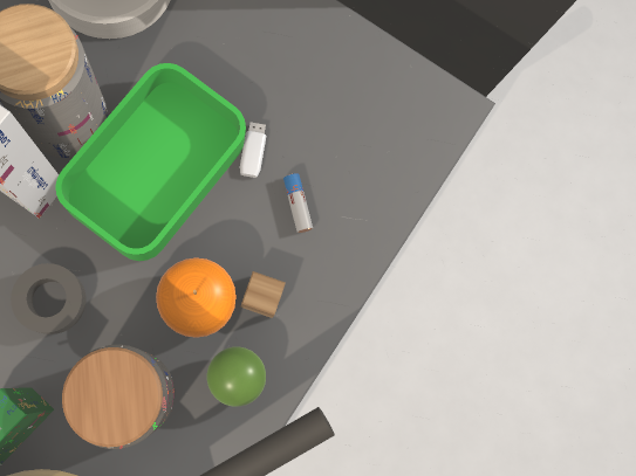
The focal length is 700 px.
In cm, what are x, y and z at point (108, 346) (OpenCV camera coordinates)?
(-14.8, 7.7, 48.6)

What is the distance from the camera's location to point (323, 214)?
0.624 metres

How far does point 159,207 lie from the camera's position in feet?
1.975

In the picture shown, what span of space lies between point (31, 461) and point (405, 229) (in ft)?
1.219

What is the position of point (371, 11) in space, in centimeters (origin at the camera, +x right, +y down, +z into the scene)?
(6.6, -28.1, 89.4)

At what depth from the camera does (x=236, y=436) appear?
575mm

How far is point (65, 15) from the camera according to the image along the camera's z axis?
60.5 cm

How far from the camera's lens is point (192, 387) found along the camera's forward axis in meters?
0.578

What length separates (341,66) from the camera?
0.655m

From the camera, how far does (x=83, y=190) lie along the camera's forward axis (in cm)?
59.6

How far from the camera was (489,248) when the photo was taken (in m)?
1.517

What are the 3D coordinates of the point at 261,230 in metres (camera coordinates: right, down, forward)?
(-0.049, -0.006, 0.613)

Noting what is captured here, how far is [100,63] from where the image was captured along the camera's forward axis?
624 millimetres
